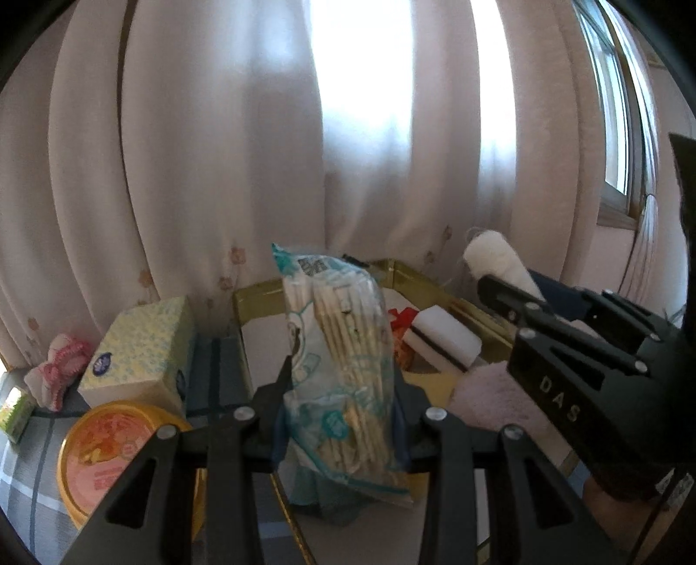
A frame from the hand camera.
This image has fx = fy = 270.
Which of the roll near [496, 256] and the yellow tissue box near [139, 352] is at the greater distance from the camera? The yellow tissue box
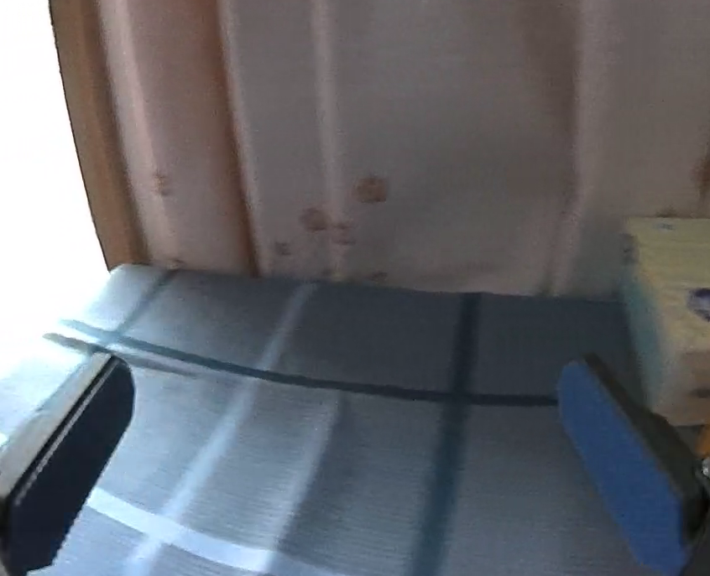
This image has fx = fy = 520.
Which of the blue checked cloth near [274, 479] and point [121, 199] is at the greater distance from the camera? Point [121, 199]
